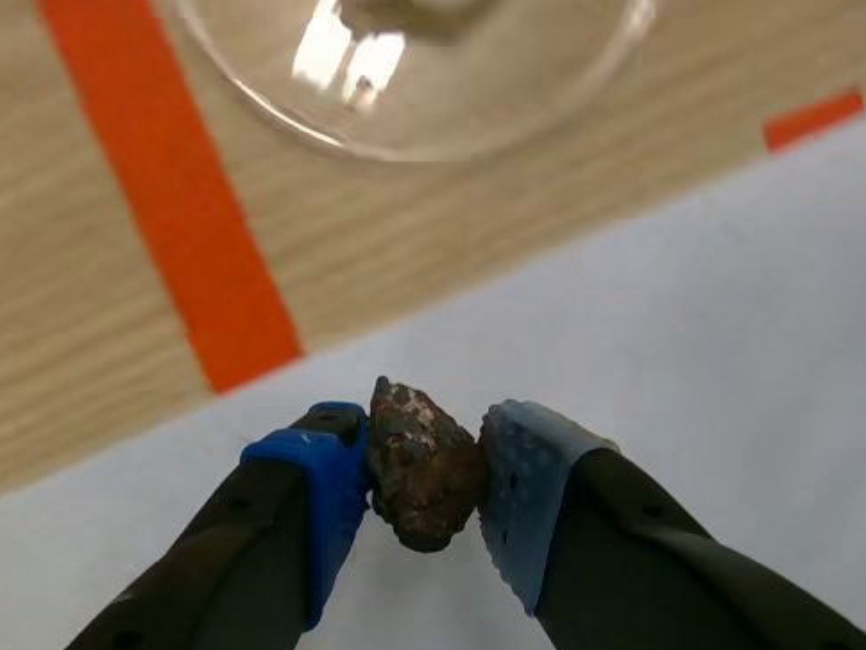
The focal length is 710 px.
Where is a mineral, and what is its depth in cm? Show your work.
Location: (423, 468)
Edges: (369, 422), (465, 519)
Apparent size = √((465 - 369)² + (519 - 422)²) = 136 px
Actual size ≈ 2.7 cm
Distance from the camera = focal length · actual size / apparent size = 710 · 2.7 / 136 = 14.1 cm
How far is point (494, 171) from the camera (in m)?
0.132
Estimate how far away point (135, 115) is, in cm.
13.1
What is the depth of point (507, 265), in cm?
13.5
